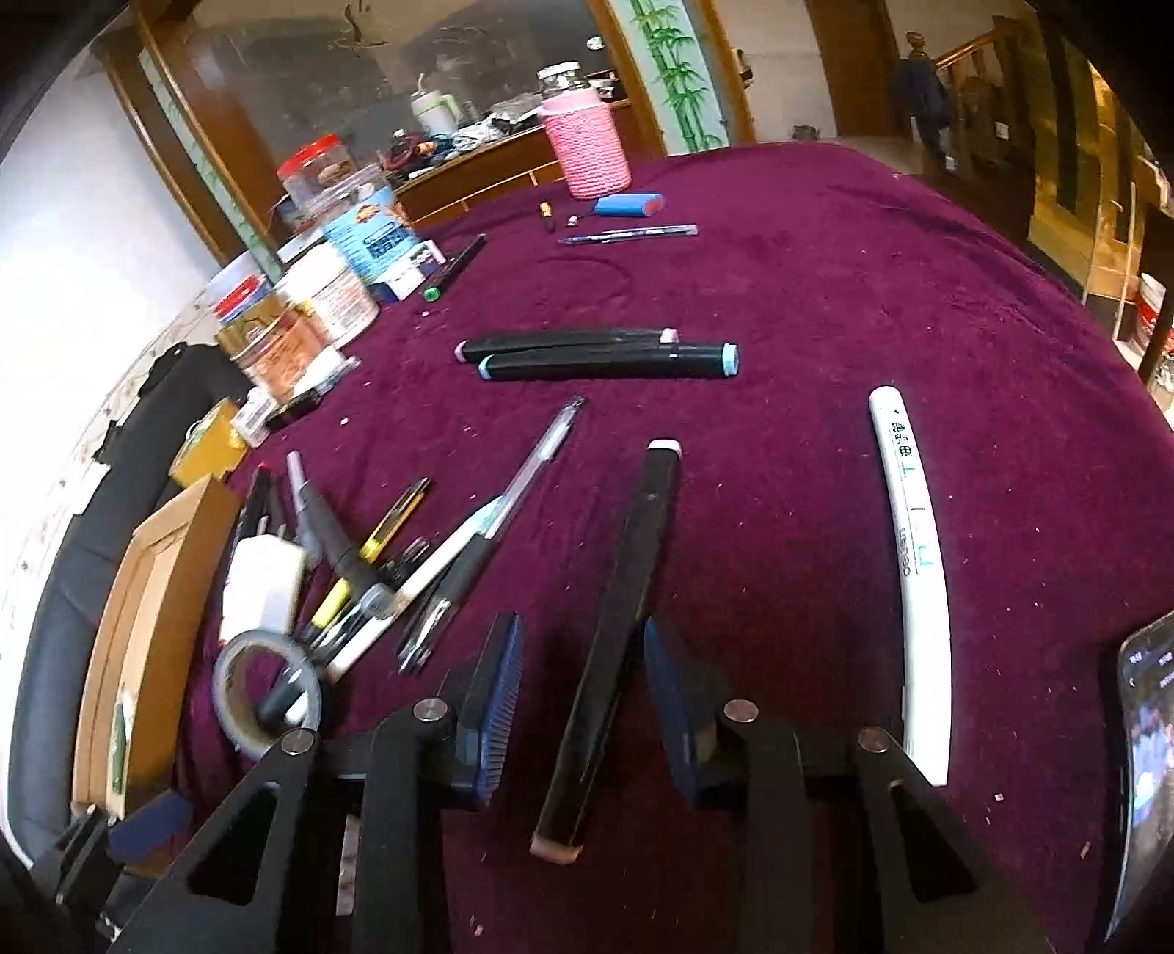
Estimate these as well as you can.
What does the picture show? A gripper reaches over a table with a purple cloth, on which markers, pens, tape, containers and other items are spread out.
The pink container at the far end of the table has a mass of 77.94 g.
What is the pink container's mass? 77.94 g
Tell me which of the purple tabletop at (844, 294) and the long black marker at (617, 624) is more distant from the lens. Given the purple tabletop at (844, 294) and the long black marker at (617, 624), the farther one from the lens is the purple tabletop.
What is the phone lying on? The phone is on the purple cloth.
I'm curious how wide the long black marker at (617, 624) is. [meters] The long black marker at (617, 624) has a width of 0.013 m.
